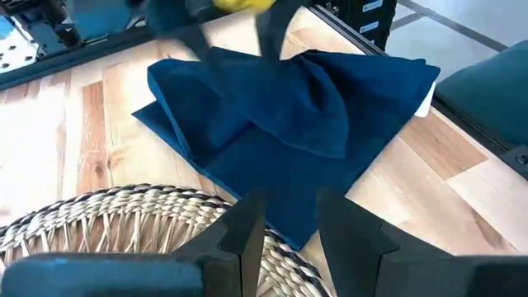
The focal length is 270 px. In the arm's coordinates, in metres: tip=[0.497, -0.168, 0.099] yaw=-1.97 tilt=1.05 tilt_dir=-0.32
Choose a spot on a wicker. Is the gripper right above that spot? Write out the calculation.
Wicker: pixel (275, 262)
Going straight down, the gripper lands at: (300, 269)
Gap right in the image: about -0.017 m
Gap up in the image: about 0.005 m
Image right, in the arm's axes = (cos(yaw), sin(yaw)) = (cos(-1.97), sin(-1.97)) = (-0.389, -0.921)
Image up, in the arm's axes = (-sin(yaw), cos(yaw)) = (0.921, -0.389)
Move = gap right * image right + gap up * image up = -0.017 * (-0.389, -0.921) + 0.005 * (0.921, -0.389) = (0.011, 0.014) m
New position = tip + move = (0.497, -0.168) + (0.011, 0.014) = (0.508, -0.154) m
Distance to move = sqrt(0.011^2 + 0.014^2) = 0.018 m
Lined up (within 0.02 m)? 0.018 < 0.02, so yes
